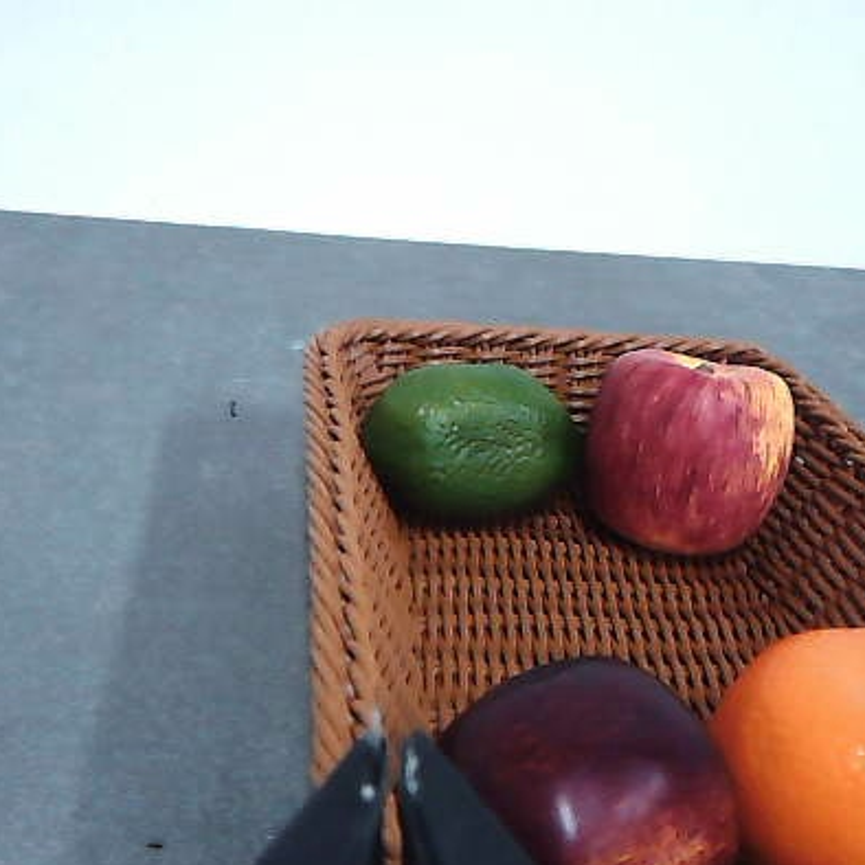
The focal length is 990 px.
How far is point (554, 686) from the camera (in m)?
0.212
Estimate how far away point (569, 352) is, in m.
0.409
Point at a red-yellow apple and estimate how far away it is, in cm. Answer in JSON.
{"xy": [686, 451], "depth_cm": 33.3}
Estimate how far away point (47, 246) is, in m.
0.612
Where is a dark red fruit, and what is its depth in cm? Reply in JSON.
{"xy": [604, 793], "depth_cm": 19.3}
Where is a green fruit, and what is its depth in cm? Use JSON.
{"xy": [473, 440], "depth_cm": 34.7}
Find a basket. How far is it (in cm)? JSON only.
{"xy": [354, 571], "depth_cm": 25.0}
